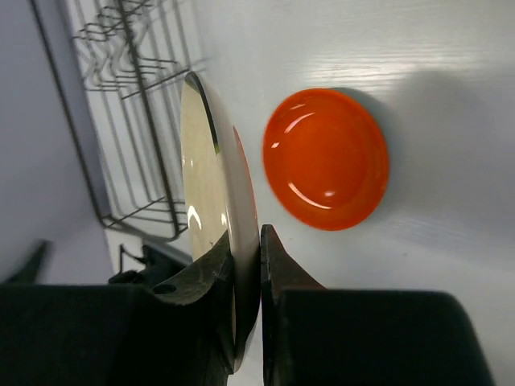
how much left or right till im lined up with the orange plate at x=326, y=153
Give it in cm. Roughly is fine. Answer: right 7 cm
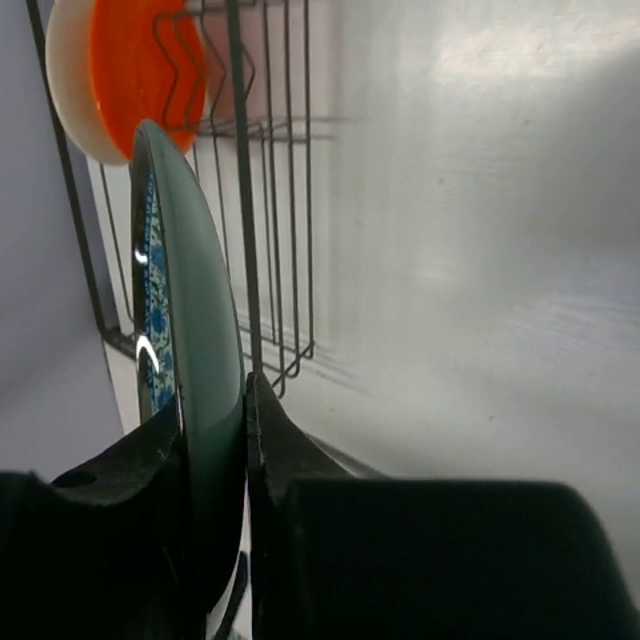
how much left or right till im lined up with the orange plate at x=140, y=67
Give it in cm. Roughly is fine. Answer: left 8 cm
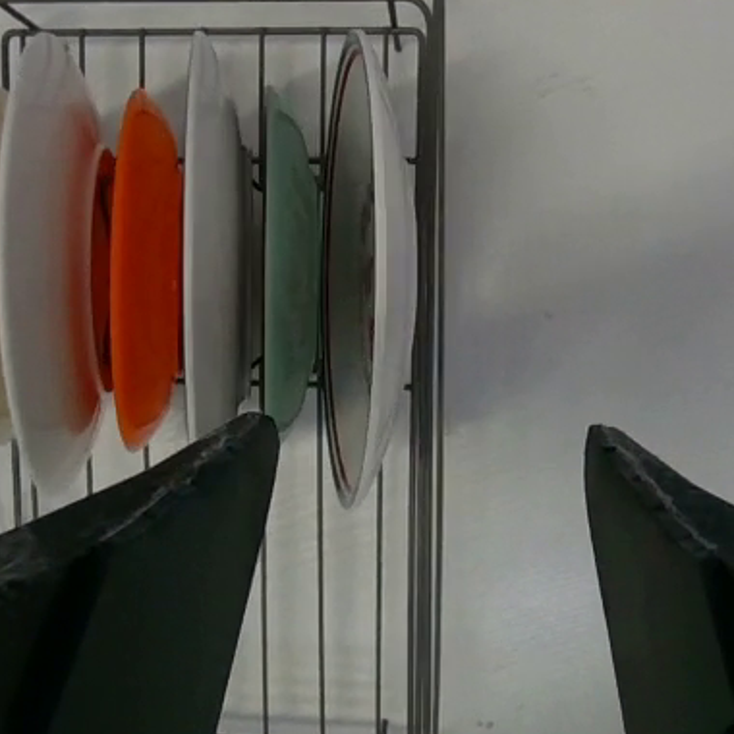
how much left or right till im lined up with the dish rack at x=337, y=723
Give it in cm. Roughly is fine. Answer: left 6 cm
